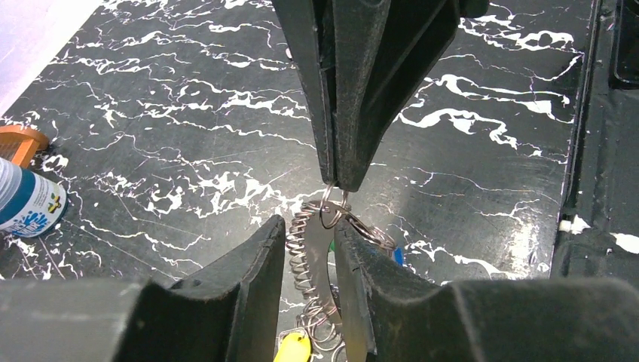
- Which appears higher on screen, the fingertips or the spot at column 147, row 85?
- The spot at column 147, row 85
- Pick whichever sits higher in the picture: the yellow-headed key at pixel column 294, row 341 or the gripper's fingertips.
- The gripper's fingertips
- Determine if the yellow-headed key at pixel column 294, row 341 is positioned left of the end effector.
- Yes
